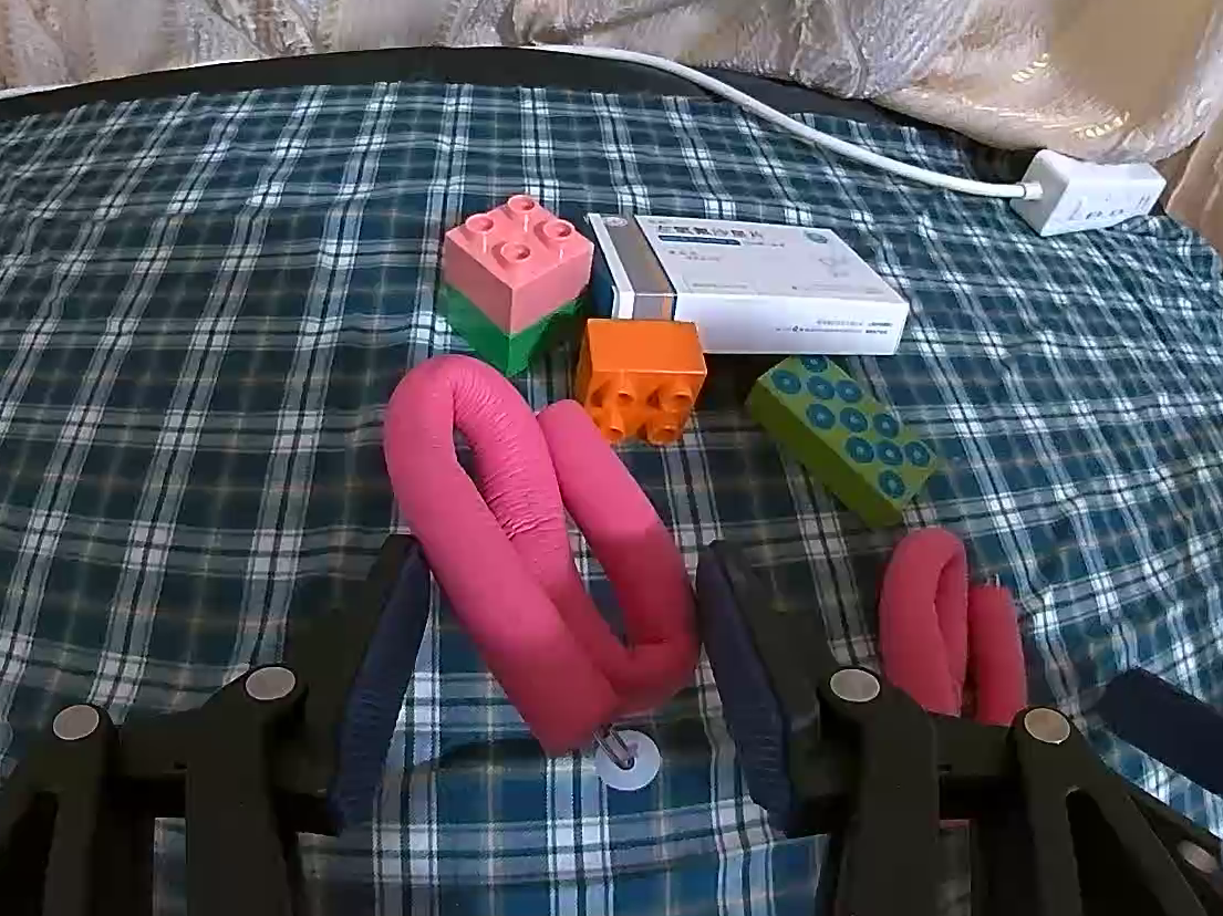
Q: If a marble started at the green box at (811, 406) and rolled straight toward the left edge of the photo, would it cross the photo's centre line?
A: Yes
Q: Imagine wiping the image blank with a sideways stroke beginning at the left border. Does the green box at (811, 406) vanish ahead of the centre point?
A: No
